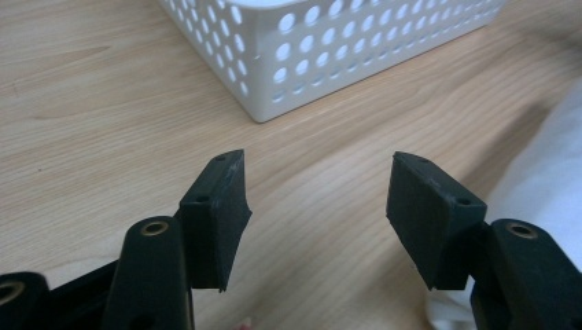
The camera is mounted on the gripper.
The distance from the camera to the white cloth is 126 millimetres.
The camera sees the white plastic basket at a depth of 151 millimetres.
